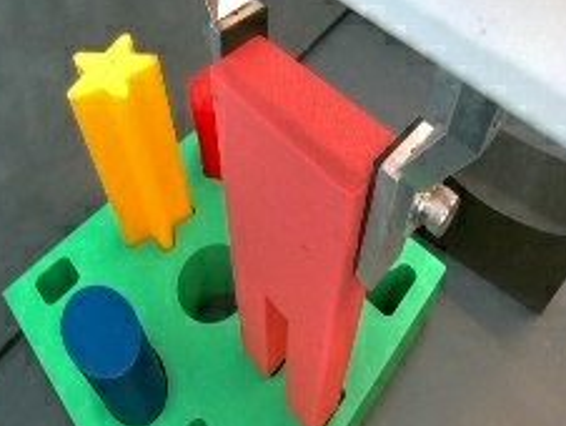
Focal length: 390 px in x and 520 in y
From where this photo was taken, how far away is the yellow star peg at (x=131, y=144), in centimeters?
23.9 cm.
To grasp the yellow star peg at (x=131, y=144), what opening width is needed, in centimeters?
5.2 cm.
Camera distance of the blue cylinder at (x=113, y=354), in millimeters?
201 mm.
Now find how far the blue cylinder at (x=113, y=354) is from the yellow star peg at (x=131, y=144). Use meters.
0.098 m.
